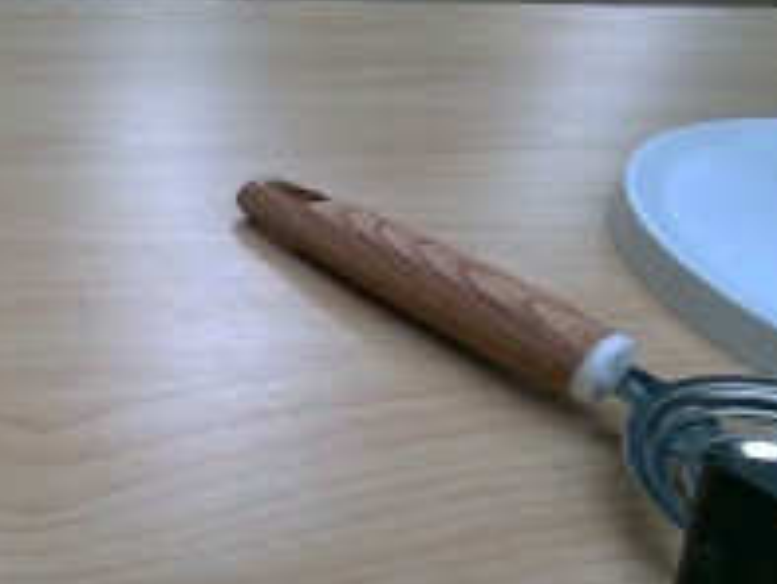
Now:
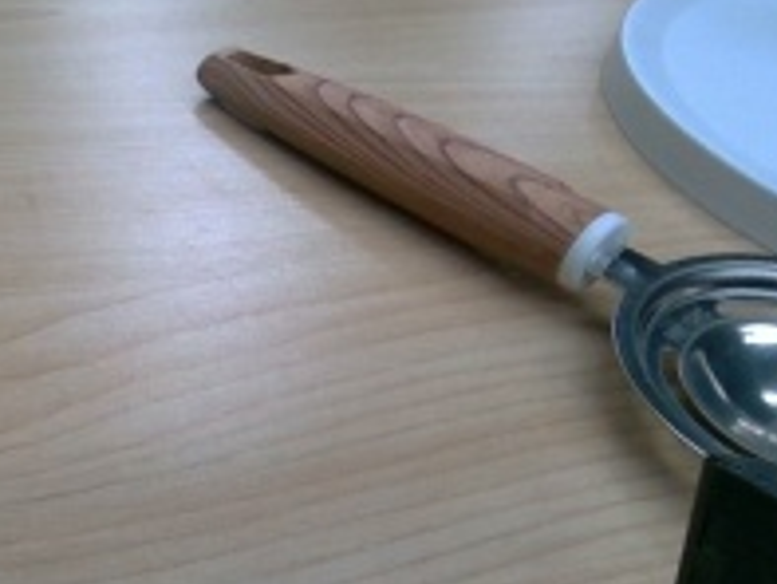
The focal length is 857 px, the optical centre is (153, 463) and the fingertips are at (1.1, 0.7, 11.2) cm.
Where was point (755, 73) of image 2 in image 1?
[749, 216]
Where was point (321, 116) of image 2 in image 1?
[350, 239]
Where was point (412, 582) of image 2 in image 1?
out of view
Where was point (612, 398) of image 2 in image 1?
[623, 503]
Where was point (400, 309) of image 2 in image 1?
[423, 415]
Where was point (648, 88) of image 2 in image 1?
[651, 227]
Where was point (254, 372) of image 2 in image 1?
[287, 466]
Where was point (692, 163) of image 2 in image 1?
[693, 295]
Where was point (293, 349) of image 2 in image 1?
[323, 446]
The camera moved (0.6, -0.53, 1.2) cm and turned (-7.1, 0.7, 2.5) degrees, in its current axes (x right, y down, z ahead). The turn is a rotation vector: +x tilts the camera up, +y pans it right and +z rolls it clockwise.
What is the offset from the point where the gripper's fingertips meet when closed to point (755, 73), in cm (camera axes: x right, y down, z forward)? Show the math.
Same point in image 1: (749, 216)
Lens distortion: small
Corrected for the turn = (749, 216) rotated by (7.1, -0.7, -2.5) degrees = (747, 72)
Disparity in x = 747 - 755 = -8 px, too small to triangulate
Depth by eye ≈ 24.3 cm
Right of the camera ≈ 17.3 cm
Down from the camera ≈ -11.2 cm
Offset = (right, down, depth) - fingertips = (17.3, -11.2, 24.3) - (1.1, 0.7, 11.2) = (16.2, -11.9, 13.1) cm
Would the fingertips close on that exact spot? no
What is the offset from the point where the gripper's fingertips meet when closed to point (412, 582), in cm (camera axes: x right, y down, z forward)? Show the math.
Same point in image 1: out of view, so can't triangulate
Depth by eye ≈ 14.0 cm
Right of the camera = (x - centre x) × depth / focal length = (412 - 153) × 14.0 / 857 = 4.2 cm
Down from the camera = (y - centre y) × depth / focal length = (582 - 463) × 14.0 / 857 = 1.9 cm
Offset = (right, down, depth) - fingertips = (4.2, 1.9, 14.0) - (1.1, 0.7, 11.2) = (3.1, 1.2, 2.8) cm
Would the fingertips close on that exact spot? no
